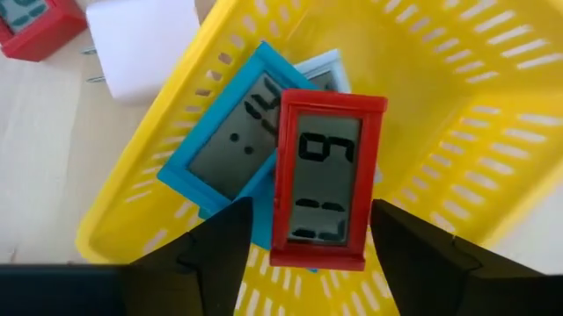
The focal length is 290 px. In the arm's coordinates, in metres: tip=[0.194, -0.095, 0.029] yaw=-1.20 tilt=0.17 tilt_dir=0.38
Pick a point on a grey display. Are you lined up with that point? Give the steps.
Grey display: at (325, 179)
Where the gripper would land: (310, 210)
Gap right in the picture: about 0.005 m
Gap up in the picture: about 0.014 m
Picture right, in the arm's axes = (cos(yaw), sin(yaw)) = (cos(-1.20), sin(-1.20)) = (0.362, -0.932)
Picture up, in the arm's axes = (-sin(yaw), cos(yaw)) = (0.932, 0.362)
Move = gap right * picture right + gap up * picture up = 0.005 * (0.362, -0.932) + 0.014 * (0.932, 0.362) = (0.015, 0.000) m
New position = tip + move = (0.194, -0.095) + (0.015, 0.000) = (0.209, -0.095) m
Distance to move = sqrt(0.015^2 + 0.000^2) = 0.015 m
Lined up (within 0.02 m)? 0.015 < 0.02, so yes
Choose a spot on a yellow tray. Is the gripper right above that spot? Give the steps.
Yellow tray: at (457, 115)
Where the gripper would land: (310, 210)
Gap right in the picture: about 0.073 m
Gap up in the picture: about 0.035 m
Picture right, in the arm's axes = (cos(yaw), sin(yaw)) = (cos(-1.20), sin(-1.20)) = (0.362, -0.932)
Picture up, in the arm's axes = (-sin(yaw), cos(yaw)) = (0.932, 0.362)
Move = gap right * picture right + gap up * picture up = 0.073 * (0.362, -0.932) + 0.035 * (0.932, 0.362) = (0.059, -0.055) m
New position = tip + move = (0.194, -0.095) + (0.059, -0.055) = (0.253, -0.150) m
Distance to move = sqrt(0.059^2 + (-0.055)^2) = 0.081 m
Lined up (within 0.02 m)? 0.081 >= 0.02, so no
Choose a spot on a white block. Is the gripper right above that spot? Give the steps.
White block: at (142, 47)
Where the gripper would land: (310, 210)
Gap right in the picture: about -0.065 m
Gap up in the picture: about 0.062 m
Picture right, in the arm's axes = (cos(yaw), sin(yaw)) = (cos(-1.20), sin(-1.20)) = (0.362, -0.932)
Picture up, in the arm's axes = (-sin(yaw), cos(yaw)) = (0.932, 0.362)
Move = gap right * picture right + gap up * picture up = -0.065 * (0.362, -0.932) + 0.062 * (0.932, 0.362) = (0.034, 0.083) m
New position = tip + move = (0.194, -0.095) + (0.034, 0.083) = (0.228, -0.012) m
Distance to move = sqrt(0.034^2 + 0.083^2) = 0.090 m
Lined up (within 0.02 m)? 0.090 >= 0.02, so no
